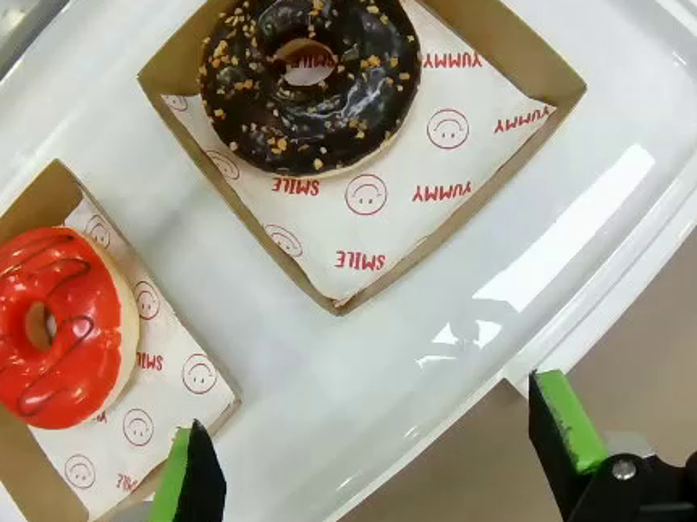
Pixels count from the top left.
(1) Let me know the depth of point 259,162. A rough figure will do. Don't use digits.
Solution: twenty-three centimetres
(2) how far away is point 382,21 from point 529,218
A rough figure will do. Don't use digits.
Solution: ten centimetres
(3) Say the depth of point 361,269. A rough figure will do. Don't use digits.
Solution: twenty-four centimetres
